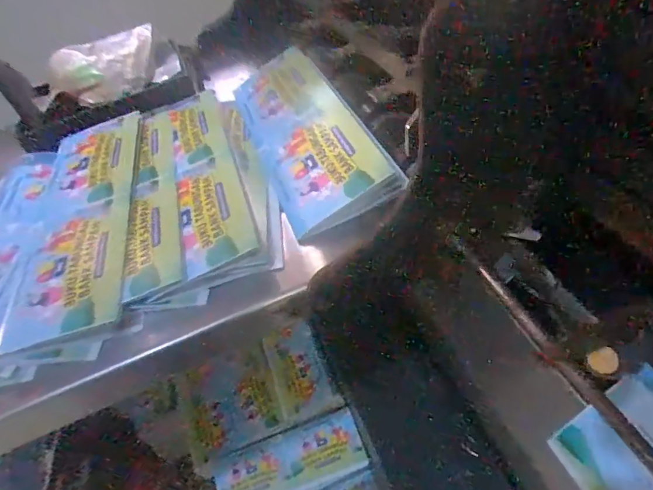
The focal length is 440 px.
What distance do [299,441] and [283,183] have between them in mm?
680

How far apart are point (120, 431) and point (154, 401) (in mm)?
126

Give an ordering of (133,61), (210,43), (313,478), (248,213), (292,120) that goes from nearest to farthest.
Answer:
(248,213) → (292,120) → (133,61) → (210,43) → (313,478)

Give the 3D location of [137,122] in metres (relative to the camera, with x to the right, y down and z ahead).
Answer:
(-0.239, -0.155, 0.551)

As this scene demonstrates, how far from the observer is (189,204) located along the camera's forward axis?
0.427 meters

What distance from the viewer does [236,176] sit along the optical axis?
17.52 inches

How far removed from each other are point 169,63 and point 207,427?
77.0cm

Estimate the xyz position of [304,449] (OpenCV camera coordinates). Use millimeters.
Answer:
(-46, 435, 925)

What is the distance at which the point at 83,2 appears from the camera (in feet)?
2.121

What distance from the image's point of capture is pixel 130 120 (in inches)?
21.57

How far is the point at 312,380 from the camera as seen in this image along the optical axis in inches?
39.20

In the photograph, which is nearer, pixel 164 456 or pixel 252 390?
pixel 252 390

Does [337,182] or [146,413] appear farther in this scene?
[146,413]

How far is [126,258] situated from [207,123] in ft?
0.678

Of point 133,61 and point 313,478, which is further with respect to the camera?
point 313,478

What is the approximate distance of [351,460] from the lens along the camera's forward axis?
0.928 metres

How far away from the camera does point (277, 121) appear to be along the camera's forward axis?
0.522 m

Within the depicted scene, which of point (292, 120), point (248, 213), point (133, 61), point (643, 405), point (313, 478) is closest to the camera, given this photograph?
point (643, 405)

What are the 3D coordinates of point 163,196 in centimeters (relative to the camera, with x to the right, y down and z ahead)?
(-16.7, -4.9, 44.5)

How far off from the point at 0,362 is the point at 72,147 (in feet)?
0.959

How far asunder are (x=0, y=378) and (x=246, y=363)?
688 mm

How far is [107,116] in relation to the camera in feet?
1.784

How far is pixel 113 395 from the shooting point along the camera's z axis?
1.001 meters
